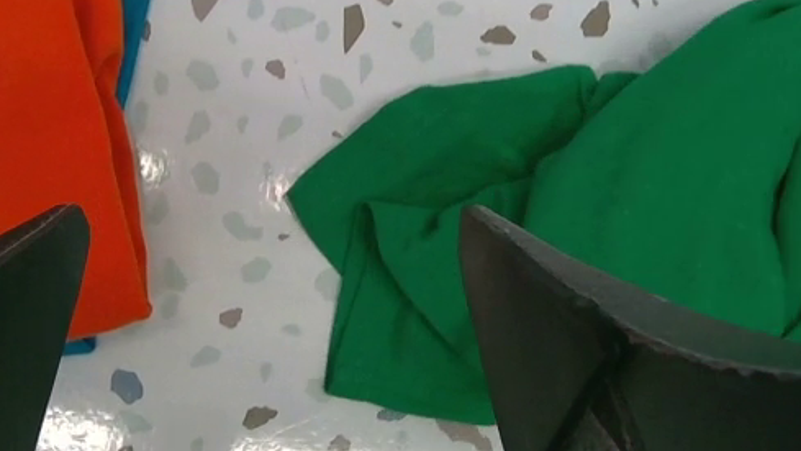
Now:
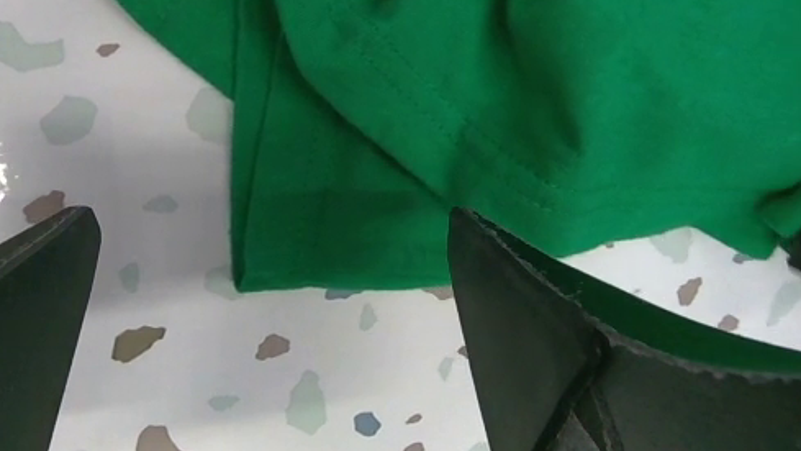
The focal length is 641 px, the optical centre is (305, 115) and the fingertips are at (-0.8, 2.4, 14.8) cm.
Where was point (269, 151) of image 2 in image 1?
[358, 307]
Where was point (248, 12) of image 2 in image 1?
[358, 229]
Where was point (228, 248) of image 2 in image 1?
[324, 366]
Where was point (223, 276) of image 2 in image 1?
[318, 385]
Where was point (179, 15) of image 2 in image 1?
[323, 225]
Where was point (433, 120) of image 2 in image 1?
[452, 300]
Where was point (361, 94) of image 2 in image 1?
[414, 280]
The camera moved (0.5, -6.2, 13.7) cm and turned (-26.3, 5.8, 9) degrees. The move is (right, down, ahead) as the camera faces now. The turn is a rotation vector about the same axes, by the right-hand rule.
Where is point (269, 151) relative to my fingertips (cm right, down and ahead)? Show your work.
Same point in image 1: (358, 307)
Lens distortion: small
With the camera's turn undone = (358, 307) rotated by (26.3, -5.8, -9) degrees = (297, 2)
Shift in y = 2 − 151 = -149 px
Pixels from centre = 2 − 115 = -113 px
Depth = (focal length × move down − pixels from centre × move ahead) / shift = (641 × (-6.2) − (-113) × 13.7) / (-149) = (-3974.2 − (-1548.1)) / (-149) = -2426.1 / (-149) = 16.3 cm
Right of the camera = (x − centre x) × depth / focal length = (269 − 305) × 16.3 / 641 = -0.9 cm
Down from the camera = (y − centre y) × depth / focal length = (151 − 115) × 16.3 / 641 = 0.9 cm
Offset = (right, down, depth) − fingertips = (-0.9, 0.9, 16.3) − (-0.8, 2.4, 14.8) = (-0.1, -1.5, 1.5) cm
Would closing now pinch that exact spot? no
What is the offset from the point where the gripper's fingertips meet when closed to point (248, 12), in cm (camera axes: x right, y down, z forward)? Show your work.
Same point in image 1: (358, 229)
Lens distortion: small
With the camera's turn undone = (358, 229) rotated by (26.3, -5.8, -9) degrees = (286, -75)
Shift in y = -75 − 12 = -87 px
Pixels from centre = -75 − 115 = -190 px
Depth = (focal length × move down − pixels from centre × move ahead) / shift = (641 × (-6.2) − (-190) × 13.7) / (-87) = (-3974.2 − (-2603)) / (-87) = -1371.2 / (-87) = 15.8 cm
Right of the camera = (x − centre x) × depth / focal length = (248 − 305) × 15.8 / 641 = -1.4 cm
Down from the camera = (y − centre y) × depth / focal length = (12 − 115) × 15.8 / 641 = -2.5 cm
Offset = (right, down, depth) − fingertips = (-1.4, -2.5, 15.8) − (-0.8, 2.4, 14.8) = (-0.6, -4.9, 1.0) cm
Would closing now pinch that exact spot? no
